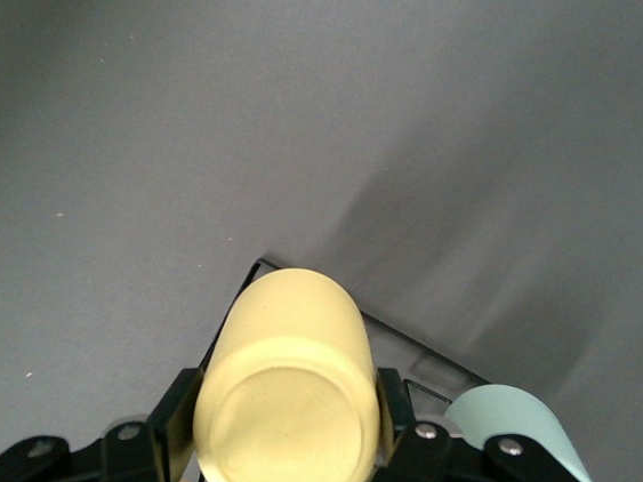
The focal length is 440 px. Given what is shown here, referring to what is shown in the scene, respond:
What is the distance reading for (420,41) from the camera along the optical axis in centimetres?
31.7

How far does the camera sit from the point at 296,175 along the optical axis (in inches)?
12.84

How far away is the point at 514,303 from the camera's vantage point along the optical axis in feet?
1.125

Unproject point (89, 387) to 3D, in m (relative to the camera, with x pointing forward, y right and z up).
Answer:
(0.340, -0.182, -0.115)

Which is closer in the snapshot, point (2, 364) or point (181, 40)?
point (181, 40)

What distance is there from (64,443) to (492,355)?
312 millimetres

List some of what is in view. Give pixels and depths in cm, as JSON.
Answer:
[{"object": "yellow cup", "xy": [288, 409], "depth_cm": 13.2}]

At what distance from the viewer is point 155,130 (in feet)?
1.046

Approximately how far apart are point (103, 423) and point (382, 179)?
0.290m

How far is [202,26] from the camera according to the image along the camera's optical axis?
31.1cm

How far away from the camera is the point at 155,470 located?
0.094 meters

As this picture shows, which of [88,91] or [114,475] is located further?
[88,91]

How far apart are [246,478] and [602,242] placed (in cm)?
32.2

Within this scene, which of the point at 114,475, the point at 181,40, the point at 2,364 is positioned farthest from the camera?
the point at 2,364

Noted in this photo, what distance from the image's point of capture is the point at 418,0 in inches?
12.36

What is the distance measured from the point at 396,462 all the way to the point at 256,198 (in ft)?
0.823

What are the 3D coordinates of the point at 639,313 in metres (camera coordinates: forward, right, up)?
(0.347, 0.246, -0.056)

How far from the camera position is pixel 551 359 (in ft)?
1.146
